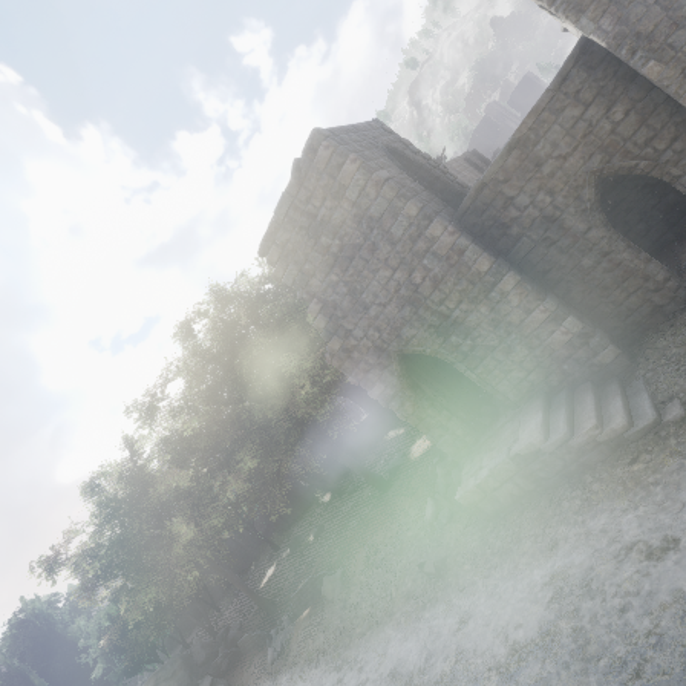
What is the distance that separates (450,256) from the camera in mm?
14320

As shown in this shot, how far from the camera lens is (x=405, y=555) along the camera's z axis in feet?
56.9

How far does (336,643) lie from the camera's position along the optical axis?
56.6 ft

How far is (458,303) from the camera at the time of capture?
14777mm

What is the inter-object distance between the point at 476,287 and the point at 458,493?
6156 mm

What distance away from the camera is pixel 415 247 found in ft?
47.8

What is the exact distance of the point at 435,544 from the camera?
1622cm

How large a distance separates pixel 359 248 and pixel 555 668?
38.1ft

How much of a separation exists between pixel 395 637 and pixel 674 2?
670 inches

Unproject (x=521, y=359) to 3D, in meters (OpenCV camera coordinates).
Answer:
(5.18, 0.54, 14.77)

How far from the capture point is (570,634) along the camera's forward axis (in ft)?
33.1

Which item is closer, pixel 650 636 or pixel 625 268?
pixel 650 636

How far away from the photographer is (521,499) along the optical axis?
13.9 m

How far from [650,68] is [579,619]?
11.6m

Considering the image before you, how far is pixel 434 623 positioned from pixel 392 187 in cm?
1250

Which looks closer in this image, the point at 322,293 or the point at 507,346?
the point at 507,346

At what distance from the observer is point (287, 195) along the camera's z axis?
15.3 metres

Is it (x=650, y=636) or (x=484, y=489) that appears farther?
(x=484, y=489)

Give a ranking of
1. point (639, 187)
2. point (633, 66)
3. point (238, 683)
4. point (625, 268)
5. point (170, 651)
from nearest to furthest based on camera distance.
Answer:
1. point (633, 66)
2. point (625, 268)
3. point (639, 187)
4. point (238, 683)
5. point (170, 651)

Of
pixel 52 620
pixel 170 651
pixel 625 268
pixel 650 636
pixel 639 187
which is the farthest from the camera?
pixel 170 651

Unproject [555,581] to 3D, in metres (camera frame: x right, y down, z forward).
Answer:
(4.90, 5.56, 11.21)

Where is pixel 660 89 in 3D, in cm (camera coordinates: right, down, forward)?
(704, -557, 1210)

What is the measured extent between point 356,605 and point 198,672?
15204 mm
